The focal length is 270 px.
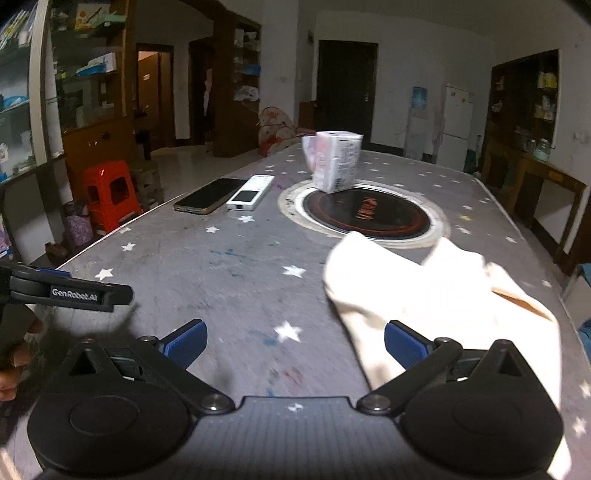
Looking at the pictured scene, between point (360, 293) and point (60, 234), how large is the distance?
194.7 cm

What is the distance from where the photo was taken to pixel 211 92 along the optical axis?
326.2 cm

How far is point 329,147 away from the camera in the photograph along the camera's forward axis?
1.601 ft

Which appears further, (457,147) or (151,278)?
(457,147)

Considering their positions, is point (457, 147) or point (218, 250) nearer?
point (218, 250)

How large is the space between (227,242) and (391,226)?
0.845ft

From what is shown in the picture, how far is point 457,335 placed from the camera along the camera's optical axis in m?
0.21

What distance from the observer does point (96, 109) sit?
5.069ft

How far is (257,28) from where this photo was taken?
10.071ft

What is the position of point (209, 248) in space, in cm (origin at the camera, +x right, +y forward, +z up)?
(-10.9, 33.8, 0.9)

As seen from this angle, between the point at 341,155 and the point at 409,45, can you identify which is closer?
the point at 341,155

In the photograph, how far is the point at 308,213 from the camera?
0.45 meters

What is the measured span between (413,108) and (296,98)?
1.97 meters

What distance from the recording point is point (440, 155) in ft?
12.19

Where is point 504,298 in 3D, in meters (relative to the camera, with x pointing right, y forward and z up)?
(0.234, 0.239, -0.048)

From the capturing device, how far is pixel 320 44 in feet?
12.24

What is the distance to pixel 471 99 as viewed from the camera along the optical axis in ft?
10.07

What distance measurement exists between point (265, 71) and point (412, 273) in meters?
4.36

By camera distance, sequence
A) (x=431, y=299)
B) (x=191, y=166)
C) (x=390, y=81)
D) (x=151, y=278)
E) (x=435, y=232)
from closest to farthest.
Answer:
(x=431, y=299) → (x=151, y=278) → (x=435, y=232) → (x=191, y=166) → (x=390, y=81)

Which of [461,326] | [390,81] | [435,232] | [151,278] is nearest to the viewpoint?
[461,326]

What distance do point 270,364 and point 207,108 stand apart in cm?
414.5

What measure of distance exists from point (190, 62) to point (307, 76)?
2014 millimetres

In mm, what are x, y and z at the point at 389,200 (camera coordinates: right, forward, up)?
(191, 529, 113)
